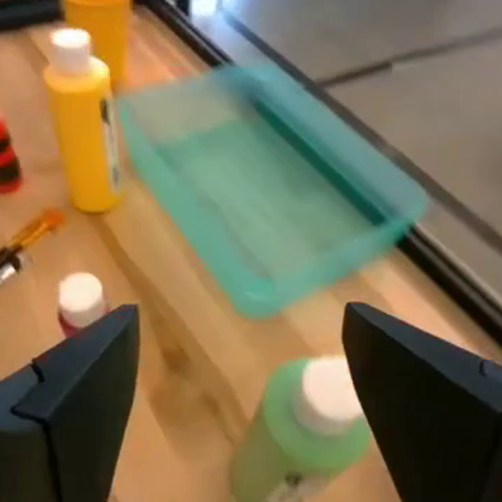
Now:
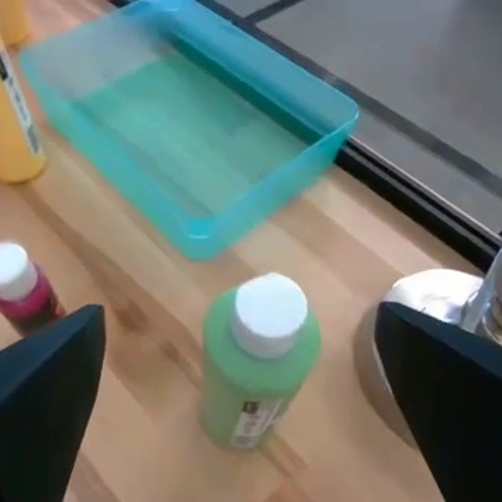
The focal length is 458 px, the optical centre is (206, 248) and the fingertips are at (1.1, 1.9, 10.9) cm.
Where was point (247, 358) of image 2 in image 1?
[301, 431]
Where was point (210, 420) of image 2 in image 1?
[242, 481]
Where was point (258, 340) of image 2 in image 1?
[316, 416]
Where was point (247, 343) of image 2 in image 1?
[304, 416]
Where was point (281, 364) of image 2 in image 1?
[331, 445]
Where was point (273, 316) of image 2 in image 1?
[335, 398]
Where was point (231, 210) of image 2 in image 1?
[290, 276]
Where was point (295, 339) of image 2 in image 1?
[349, 425]
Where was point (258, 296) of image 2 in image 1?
[325, 377]
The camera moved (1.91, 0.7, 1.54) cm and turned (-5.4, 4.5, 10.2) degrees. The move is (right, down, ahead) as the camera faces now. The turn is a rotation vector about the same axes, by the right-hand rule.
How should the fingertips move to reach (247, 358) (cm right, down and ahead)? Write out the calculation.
Same point in image 1: (301, 431)
Lens distortion: small
Without the rotation = (301, 431) rotated by (5.4, -4.5, -10.2) degrees = (288, 365)
Shift in x = 288 - 247 = 41 px
Pixels from centre = 288 - 206 = 82 px
Depth = (focal length × move right - pixels from centre × move ahead) / shift = (458 × 1.91 - 82 × 1.54) / 41 = (874.78 - 126.28) / 41 = 748.5 / 41 = 18.3 cm
Right of the camera = (x - centre x) × depth / focal length = (247 - 206) × 18.3 / 458 = 1.6 cm
Down from the camera = (y - centre y) × depth / focal length = (358 - 248) × 18.3 / 458 = 4.4 cm
Offset = (right, down, depth) - fingertips = (1.6, 4.4, 18.3) - (1.1, 1.9, 10.9) = (0.5, 2.5, 7.4) cm
Between the fingers? no
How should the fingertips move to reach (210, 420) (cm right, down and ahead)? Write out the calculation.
Same point in image 1: (242, 481)
Lens distortion: small
Without the rotation = (242, 481) rotated by (5.4, -4.5, -10.2) degrees = (240, 422)
Shift in x = 240 - 210 = 30 px
Pixels from centre = 240 - 206 = 34 px
Depth = (focal length × move right - pixels from centre × move ahead) / shift = (458 × 1.91 - 34 × 1.54) / 30 = (874.78 - 52.36) / 30 = 822.42 / 30 = 27.4 cm
Right of the camera = (x - centre x) × depth / focal length = (210 - 206) × 27.4 / 458 = 0.2 cm
Down from the camera = (y - centre y) × depth / focal length = (420 - 248) × 27.4 / 458 = 10.3 cm
Offset = (right, down, depth) - fingertips = (0.2, 10.3, 27.4) - (1.1, 1.9, 10.9) = (-0.9, 8.4, 16.5) cm
Between the fingers? no
